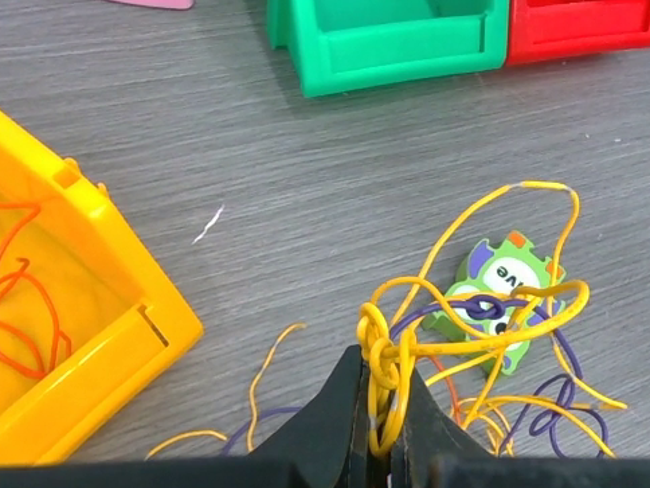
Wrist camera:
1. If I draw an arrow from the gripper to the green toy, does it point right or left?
right
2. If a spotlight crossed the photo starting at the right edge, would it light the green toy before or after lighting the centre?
before
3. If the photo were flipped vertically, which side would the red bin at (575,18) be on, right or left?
right
